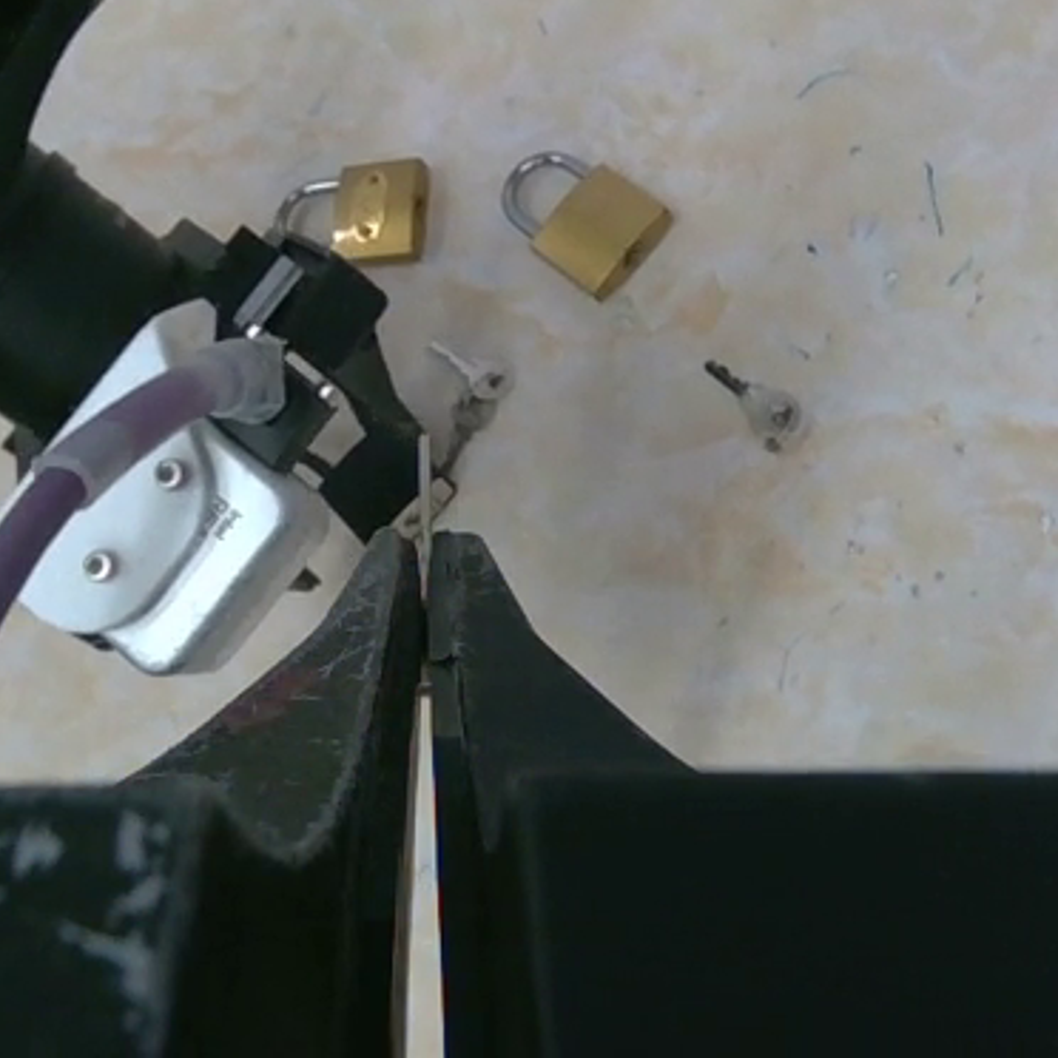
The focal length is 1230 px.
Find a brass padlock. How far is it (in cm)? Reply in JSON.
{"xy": [604, 226], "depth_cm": 39.9}
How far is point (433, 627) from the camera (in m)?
0.111
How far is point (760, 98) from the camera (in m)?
0.406
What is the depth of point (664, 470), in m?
0.381
